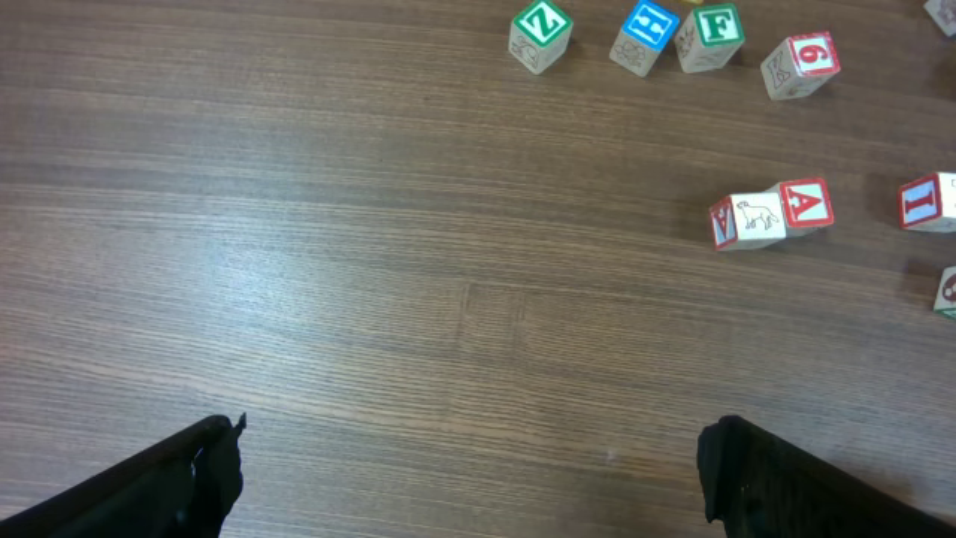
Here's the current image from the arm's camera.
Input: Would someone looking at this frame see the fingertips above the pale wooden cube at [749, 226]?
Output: nope
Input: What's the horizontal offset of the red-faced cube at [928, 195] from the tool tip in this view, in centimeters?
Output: right: 28.0
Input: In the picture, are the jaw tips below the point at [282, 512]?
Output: nope
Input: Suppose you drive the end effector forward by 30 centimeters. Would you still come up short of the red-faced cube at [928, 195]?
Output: nope
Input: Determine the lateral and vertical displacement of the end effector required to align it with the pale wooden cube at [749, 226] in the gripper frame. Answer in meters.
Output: right: 0.161, down: 0.031
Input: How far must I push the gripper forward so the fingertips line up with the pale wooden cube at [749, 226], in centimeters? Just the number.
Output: 20.1
